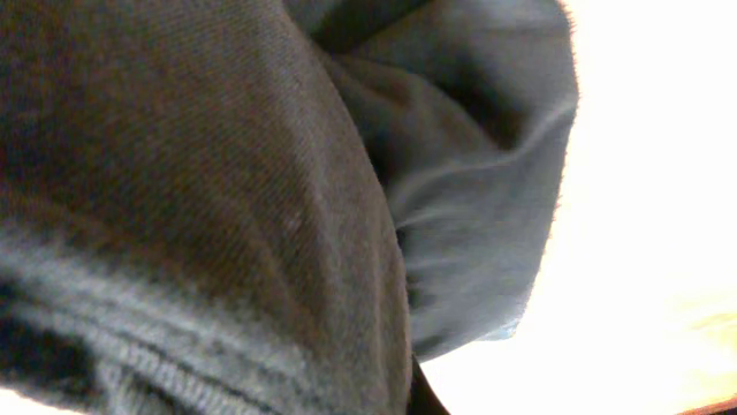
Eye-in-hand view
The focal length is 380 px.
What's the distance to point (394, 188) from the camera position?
0.137m

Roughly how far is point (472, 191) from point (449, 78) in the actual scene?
0.045m

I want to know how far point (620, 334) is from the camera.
0.198m

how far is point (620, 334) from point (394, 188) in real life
0.158m

